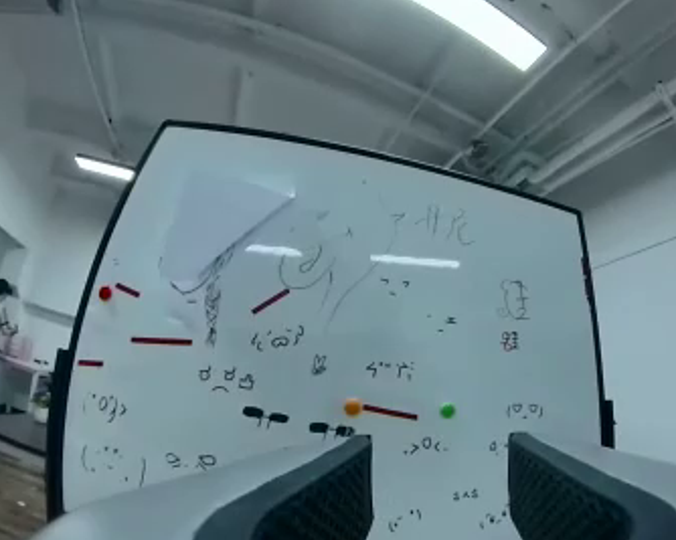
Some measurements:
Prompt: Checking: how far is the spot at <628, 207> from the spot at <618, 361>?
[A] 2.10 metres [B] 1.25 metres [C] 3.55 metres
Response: [B] 1.25 metres

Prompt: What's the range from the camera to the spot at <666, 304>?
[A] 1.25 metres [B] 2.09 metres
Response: [A] 1.25 metres

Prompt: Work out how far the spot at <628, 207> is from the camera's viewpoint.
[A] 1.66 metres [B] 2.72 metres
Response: [A] 1.66 metres

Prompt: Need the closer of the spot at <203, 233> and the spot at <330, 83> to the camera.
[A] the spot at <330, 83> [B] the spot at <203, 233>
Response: [B] the spot at <203, 233>

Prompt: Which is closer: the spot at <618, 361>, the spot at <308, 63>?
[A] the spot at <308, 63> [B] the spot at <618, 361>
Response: [B] the spot at <618, 361>

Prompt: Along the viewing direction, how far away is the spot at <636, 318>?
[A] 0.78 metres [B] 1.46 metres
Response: [B] 1.46 metres

